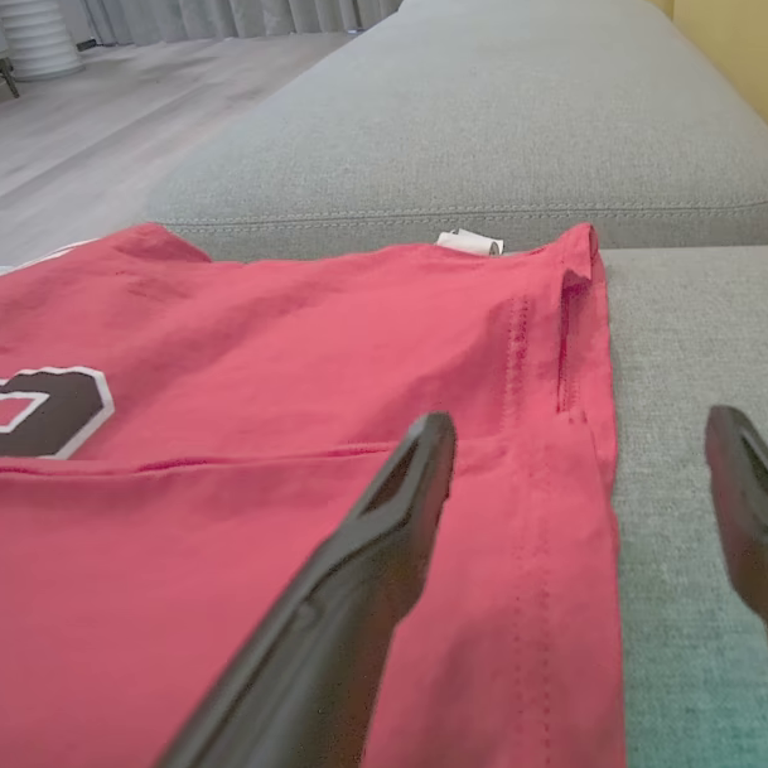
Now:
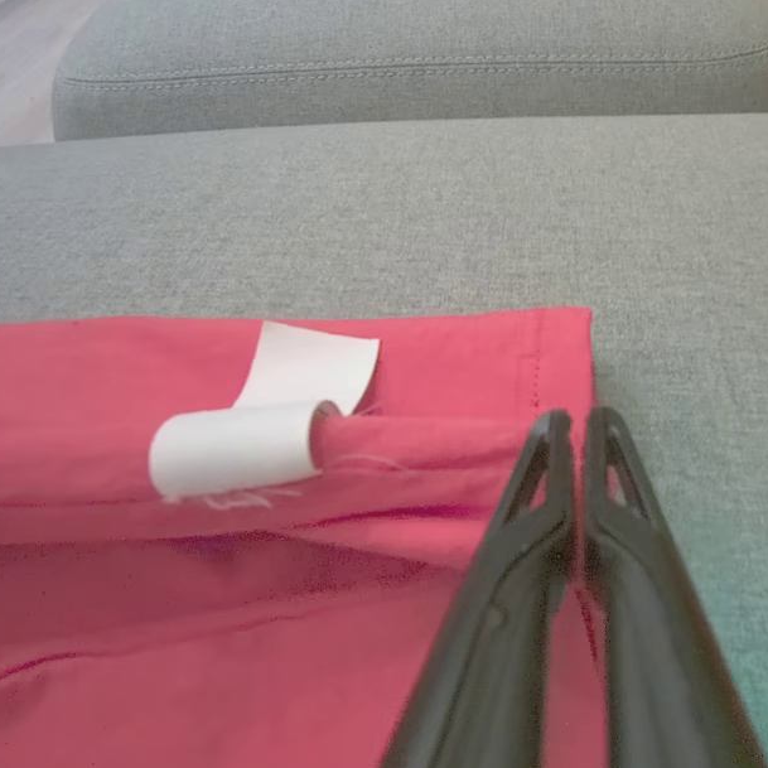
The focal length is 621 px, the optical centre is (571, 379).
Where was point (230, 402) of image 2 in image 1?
hidden
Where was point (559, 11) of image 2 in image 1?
[603, 168]
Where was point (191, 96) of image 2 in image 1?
[267, 238]
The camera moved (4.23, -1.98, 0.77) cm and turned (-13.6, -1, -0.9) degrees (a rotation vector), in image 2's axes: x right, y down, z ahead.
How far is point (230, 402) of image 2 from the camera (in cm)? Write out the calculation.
Match in image 1: hidden, so can't triangulate
Estimated depth ~ 13.0 cm
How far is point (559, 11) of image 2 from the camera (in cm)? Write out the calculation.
Match in image 1: (603, 168)
Lens distortion: small
Corrected for the turn = (603, 168) rotated by (13.6, 1, 0.9) degrees = (623, -14)
Disparity in x = 623 - 559 = 64 px
Pixels from centre = 623 - 571 = 52 px
Depth = (focal length * move right - pixels from centre * move ahead) / disparity = (621 * 4.23 - 52 * 0.77) / 64 = (2626.83 - 40.04) / 64 = 2586.79 / 64 = 40.4 cm
